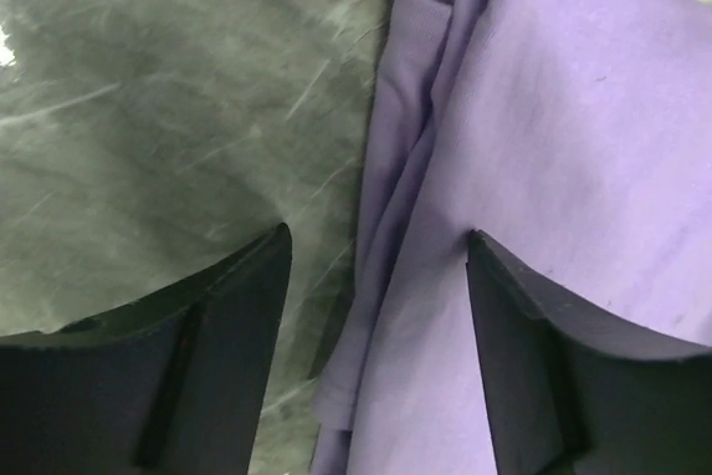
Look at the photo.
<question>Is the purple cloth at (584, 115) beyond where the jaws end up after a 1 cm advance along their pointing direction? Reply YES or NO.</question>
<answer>YES</answer>
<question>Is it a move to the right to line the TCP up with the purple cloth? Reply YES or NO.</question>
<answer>YES</answer>
